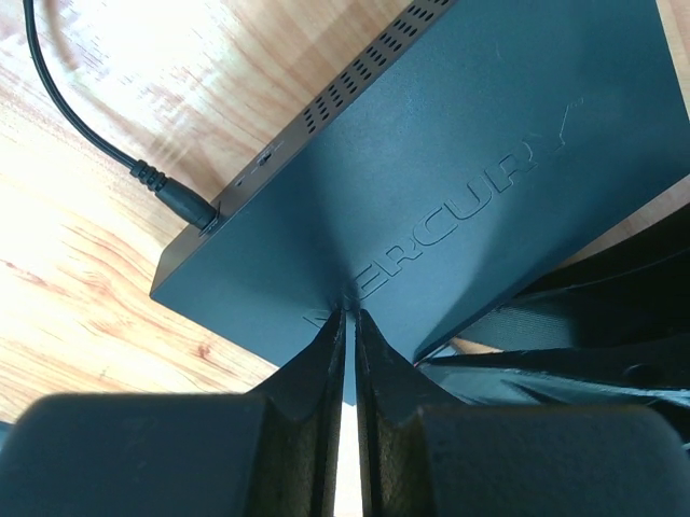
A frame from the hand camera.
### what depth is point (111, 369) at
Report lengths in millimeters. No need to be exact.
179 mm

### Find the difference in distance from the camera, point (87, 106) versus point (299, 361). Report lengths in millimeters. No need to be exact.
21 mm

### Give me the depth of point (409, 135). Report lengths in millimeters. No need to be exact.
113 mm

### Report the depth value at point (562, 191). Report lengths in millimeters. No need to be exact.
135 mm

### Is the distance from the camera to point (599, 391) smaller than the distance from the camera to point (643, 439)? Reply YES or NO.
NO

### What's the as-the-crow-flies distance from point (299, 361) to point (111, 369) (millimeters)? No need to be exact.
125 mm

